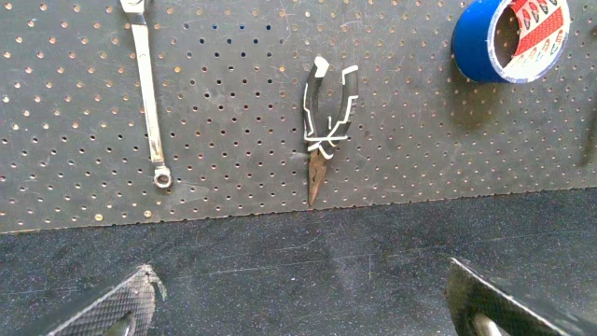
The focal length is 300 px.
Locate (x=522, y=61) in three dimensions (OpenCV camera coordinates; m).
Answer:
(0.247, -0.116, 0.321)

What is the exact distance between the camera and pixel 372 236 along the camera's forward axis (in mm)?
341

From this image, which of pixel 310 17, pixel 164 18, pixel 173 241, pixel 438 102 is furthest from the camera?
pixel 438 102

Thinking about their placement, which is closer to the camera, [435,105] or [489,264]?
[489,264]

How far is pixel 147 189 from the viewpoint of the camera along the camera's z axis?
33.4 cm

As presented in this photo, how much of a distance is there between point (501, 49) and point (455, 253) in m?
0.235

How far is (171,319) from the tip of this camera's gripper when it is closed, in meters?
0.201

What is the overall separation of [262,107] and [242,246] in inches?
5.88

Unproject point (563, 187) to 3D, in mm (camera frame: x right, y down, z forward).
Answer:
(395, 26, 436)

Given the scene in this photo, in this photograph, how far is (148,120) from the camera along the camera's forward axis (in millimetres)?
302

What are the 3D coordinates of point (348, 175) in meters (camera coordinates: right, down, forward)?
(0.068, 0.007, 0.368)

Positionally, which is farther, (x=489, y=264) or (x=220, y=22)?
(x=489, y=264)

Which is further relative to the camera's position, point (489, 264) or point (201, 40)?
point (489, 264)

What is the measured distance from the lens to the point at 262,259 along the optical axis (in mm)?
306

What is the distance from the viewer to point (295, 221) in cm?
35.9

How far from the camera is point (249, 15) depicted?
0.946 feet

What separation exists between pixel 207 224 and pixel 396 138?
0.245 metres

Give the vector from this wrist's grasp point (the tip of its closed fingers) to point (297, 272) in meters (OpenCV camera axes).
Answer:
(0.004, 0.064, 0.197)

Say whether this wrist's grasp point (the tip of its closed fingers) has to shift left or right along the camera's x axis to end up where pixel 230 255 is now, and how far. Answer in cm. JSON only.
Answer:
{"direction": "left", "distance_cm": 6.3}

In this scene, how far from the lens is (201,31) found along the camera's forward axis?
11.28 inches

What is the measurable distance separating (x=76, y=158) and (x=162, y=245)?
0.414 ft

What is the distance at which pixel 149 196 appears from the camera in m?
0.337

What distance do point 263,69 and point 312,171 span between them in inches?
4.96

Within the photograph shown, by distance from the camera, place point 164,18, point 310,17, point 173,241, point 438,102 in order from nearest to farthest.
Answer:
point 164,18 < point 310,17 < point 173,241 < point 438,102

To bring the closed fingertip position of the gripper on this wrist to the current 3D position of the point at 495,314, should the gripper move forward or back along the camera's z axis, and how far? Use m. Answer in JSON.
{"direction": "back", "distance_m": 0.024}

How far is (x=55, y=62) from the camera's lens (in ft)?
0.905
